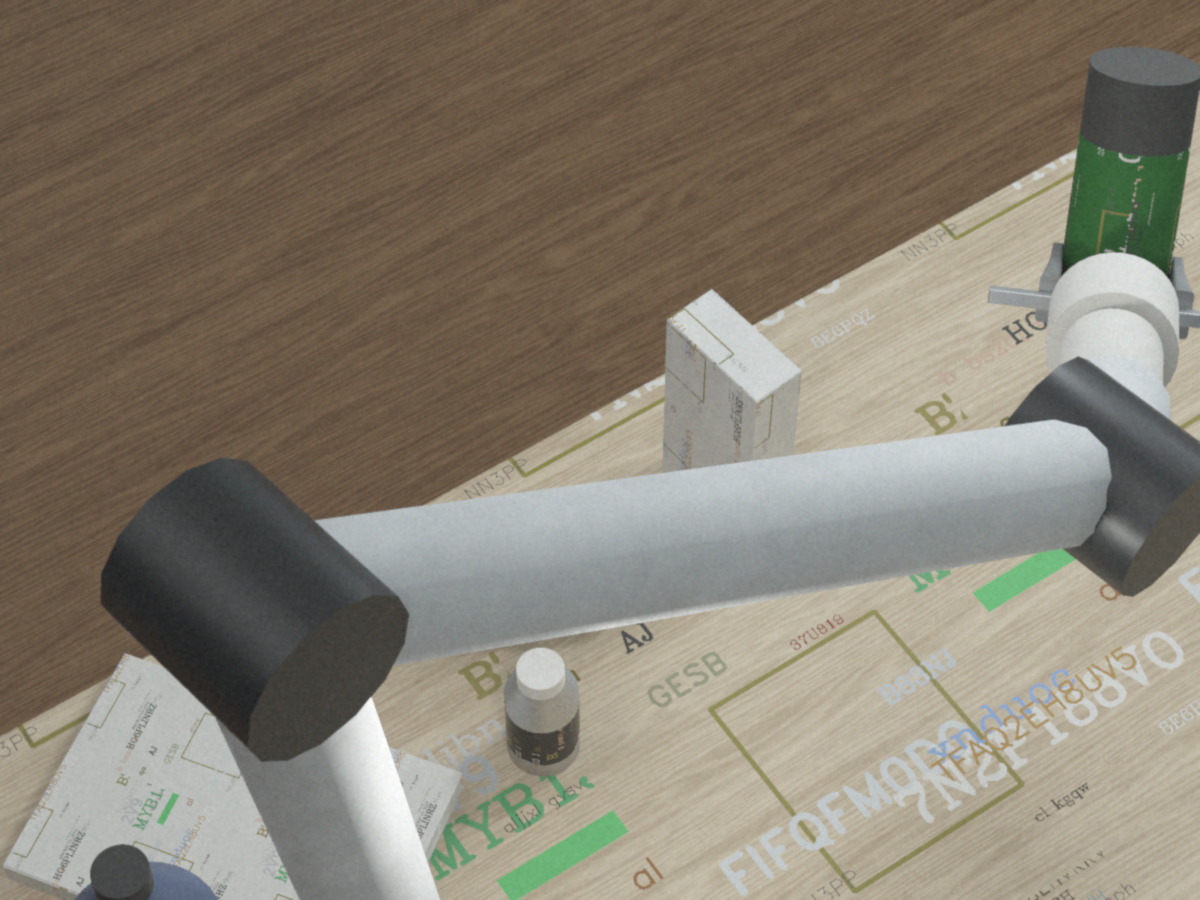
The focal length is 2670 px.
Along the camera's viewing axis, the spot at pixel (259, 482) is 1.01m out.
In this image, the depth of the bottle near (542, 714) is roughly 1.66m.
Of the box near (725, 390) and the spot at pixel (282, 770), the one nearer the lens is the spot at pixel (282, 770).
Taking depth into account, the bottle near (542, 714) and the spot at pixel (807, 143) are 1.58m apart.
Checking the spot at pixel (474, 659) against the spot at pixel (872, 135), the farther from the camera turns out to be the spot at pixel (872, 135).
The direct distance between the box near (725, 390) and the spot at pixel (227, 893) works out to 0.44m.
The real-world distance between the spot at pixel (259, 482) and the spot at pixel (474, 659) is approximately 0.78m.
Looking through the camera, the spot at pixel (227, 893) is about 1.65m away.
